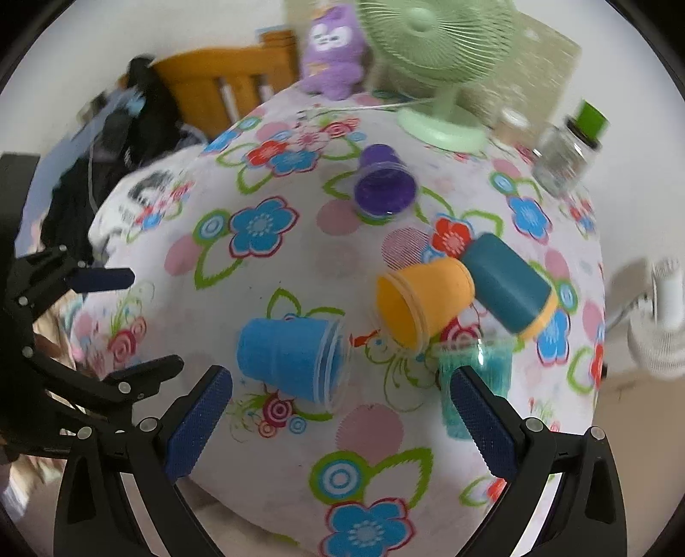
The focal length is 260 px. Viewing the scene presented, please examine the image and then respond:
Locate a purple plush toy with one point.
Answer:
(334, 47)

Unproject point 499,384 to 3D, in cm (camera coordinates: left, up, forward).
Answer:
(-12.0, -6.9, 16.4)

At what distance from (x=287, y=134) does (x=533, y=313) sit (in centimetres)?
42.7

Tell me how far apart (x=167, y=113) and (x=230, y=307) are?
35.25 inches

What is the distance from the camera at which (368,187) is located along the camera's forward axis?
0.275 m

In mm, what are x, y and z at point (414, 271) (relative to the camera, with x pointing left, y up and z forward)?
(-59, 17, 202)

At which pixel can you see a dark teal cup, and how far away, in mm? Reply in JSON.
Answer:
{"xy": [510, 287], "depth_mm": 209}

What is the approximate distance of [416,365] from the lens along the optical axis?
0.763 feet

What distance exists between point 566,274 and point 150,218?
61.4 cm

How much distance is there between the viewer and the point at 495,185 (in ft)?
1.074

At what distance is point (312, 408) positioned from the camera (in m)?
0.219

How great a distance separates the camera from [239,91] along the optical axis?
0.545m

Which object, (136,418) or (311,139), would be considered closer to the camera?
(136,418)

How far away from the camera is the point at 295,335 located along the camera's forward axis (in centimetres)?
18.0

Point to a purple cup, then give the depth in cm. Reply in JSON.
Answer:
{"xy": [383, 184], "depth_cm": 28.1}

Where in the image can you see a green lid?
(591, 121)

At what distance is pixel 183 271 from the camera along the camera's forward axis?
0.277m

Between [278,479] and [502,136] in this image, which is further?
[502,136]

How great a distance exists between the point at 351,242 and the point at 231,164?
0.241m

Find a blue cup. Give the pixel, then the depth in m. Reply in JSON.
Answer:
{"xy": [291, 356], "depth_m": 0.174}

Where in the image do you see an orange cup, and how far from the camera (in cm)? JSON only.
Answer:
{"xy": [424, 300], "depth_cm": 18.3}

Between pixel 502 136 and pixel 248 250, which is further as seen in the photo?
pixel 502 136

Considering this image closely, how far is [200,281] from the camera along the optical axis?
10.66 inches
